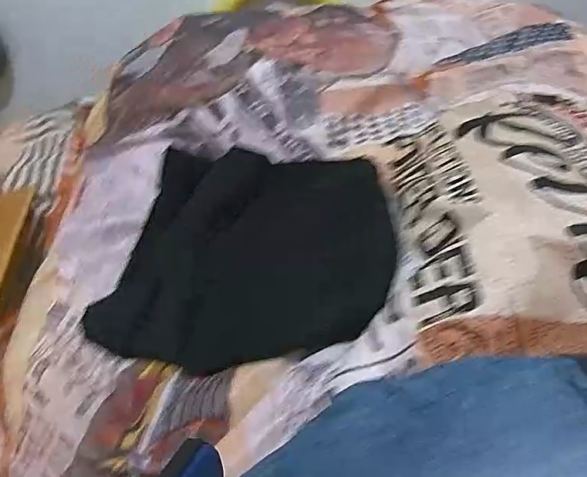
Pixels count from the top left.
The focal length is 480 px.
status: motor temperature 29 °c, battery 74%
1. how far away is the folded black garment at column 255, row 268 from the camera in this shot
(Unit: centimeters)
41.4
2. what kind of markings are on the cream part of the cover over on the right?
big dark lettering
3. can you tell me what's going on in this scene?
a piece of black clothing is lying folded on a colorful printed cover, which looks like bedding. there's some blue fabric at the bottom right, and a bit of something dark and blue pokes in at the bottom edge.
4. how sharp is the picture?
pretty soft and a bit blurry
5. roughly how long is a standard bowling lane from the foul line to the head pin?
about 60 feet, or 18 meters
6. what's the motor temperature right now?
the motor temperature is 29 °c.
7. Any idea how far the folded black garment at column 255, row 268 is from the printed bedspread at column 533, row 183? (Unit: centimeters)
24.2
